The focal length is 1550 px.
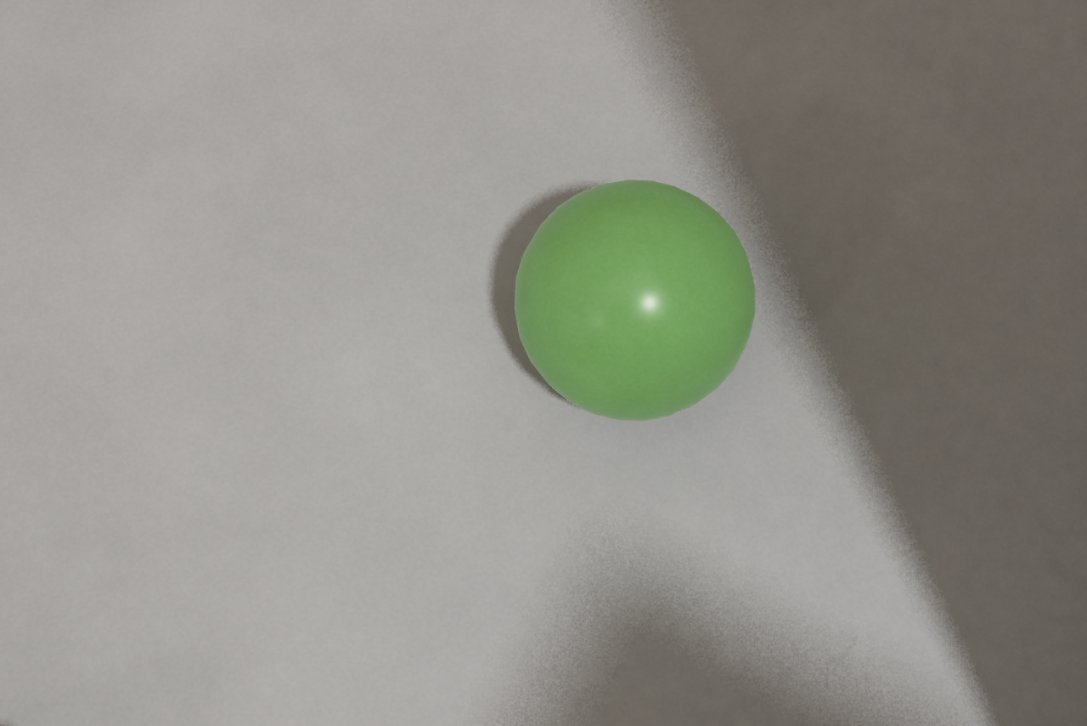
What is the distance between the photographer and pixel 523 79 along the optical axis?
0.295 meters

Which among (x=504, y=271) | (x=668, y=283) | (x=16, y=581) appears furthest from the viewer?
(x=504, y=271)

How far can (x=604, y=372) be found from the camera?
0.796ft

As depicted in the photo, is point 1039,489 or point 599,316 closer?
point 599,316

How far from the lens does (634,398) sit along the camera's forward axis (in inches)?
9.67

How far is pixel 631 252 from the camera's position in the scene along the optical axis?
239mm

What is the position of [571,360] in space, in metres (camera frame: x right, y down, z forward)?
(0.004, 0.000, 0.244)

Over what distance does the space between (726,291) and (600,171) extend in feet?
0.179

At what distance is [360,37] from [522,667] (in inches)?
4.90

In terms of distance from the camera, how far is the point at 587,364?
24.3 centimetres

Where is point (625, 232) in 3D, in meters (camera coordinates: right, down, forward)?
(0.013, -0.020, 0.240)

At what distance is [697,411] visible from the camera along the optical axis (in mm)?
272

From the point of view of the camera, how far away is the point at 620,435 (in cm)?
27.0

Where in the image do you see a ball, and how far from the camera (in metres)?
(634, 300), 0.238 metres

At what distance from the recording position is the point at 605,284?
0.238 meters

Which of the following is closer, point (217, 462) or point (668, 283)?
point (668, 283)

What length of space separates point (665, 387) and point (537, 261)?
2.8 cm

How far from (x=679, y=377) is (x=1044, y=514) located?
7.2cm
